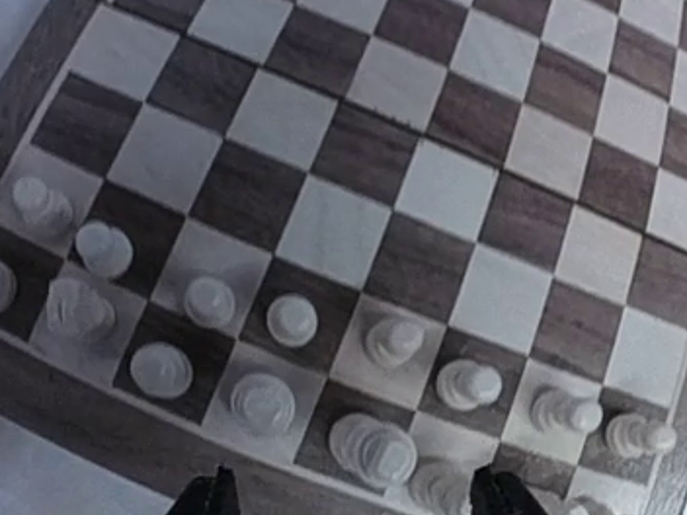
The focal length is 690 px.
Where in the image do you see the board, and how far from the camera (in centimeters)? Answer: (403,104), 24.3 centimetres
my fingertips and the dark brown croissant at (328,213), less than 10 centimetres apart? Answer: This photo doesn't show any dark brown croissant.
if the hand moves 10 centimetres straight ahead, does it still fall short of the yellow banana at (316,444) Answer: I can't find the yellow banana in this picture.
